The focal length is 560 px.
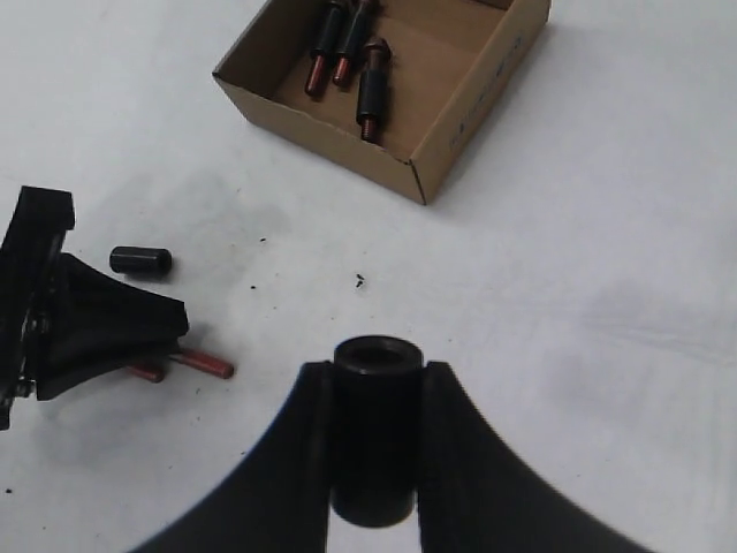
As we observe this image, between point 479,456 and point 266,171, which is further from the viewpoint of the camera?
point 266,171

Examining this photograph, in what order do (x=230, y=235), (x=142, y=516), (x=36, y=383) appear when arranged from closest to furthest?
(x=36, y=383) → (x=142, y=516) → (x=230, y=235)

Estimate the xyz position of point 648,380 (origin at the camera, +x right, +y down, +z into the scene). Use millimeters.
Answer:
(138, 64, 285)

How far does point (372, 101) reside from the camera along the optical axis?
0.355 meters

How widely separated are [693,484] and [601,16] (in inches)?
11.01

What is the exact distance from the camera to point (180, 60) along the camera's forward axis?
43.3 cm

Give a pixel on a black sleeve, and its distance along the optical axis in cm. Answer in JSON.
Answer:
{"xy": [374, 451], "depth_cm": 10.6}

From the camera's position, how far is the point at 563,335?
0.988 ft

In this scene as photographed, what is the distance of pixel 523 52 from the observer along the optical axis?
1.178 ft

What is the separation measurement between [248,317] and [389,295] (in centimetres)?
8.9

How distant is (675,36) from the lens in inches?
13.77

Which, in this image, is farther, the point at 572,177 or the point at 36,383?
the point at 572,177

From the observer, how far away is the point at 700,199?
311mm

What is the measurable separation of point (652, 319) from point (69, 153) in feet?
1.338

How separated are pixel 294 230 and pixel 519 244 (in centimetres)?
14.0

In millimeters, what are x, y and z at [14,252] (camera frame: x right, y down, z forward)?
(-146, 0, 231)

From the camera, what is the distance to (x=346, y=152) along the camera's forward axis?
338 millimetres

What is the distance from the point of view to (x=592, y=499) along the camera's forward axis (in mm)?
271
